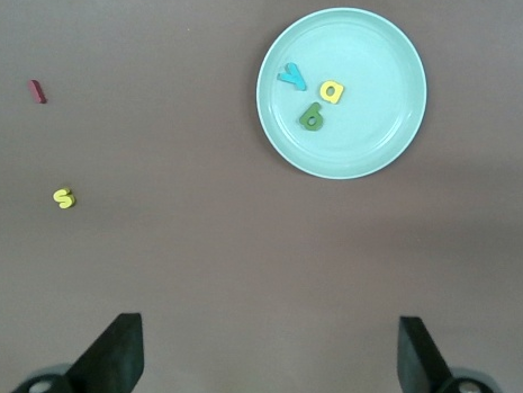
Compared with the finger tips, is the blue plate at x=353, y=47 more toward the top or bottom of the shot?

Top.

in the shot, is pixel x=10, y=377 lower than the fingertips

Yes.

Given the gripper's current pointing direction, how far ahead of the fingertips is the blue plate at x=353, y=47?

Roughly 0.369 meters.

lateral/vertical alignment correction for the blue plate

Right 0.074 meters / up 0.159 meters.

